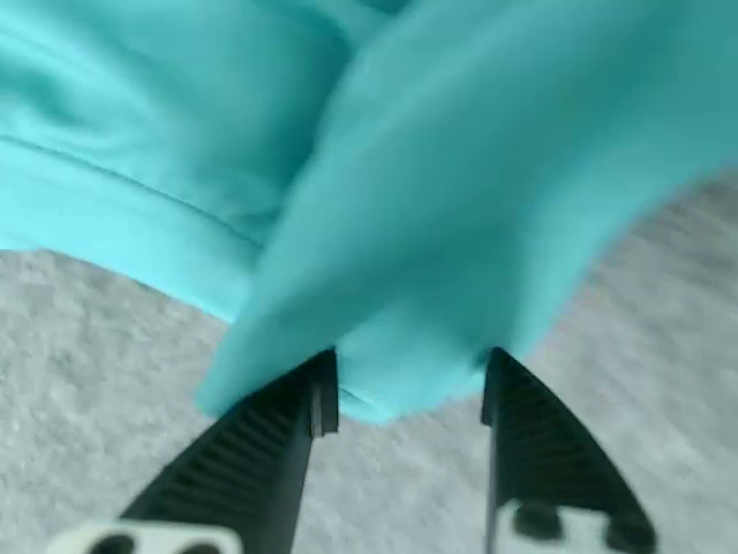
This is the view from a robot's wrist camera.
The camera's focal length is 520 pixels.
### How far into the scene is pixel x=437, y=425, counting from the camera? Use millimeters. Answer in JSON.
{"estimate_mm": 163}

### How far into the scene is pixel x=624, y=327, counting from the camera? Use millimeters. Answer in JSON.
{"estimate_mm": 142}

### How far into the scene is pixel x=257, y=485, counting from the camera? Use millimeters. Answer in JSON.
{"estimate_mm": 90}

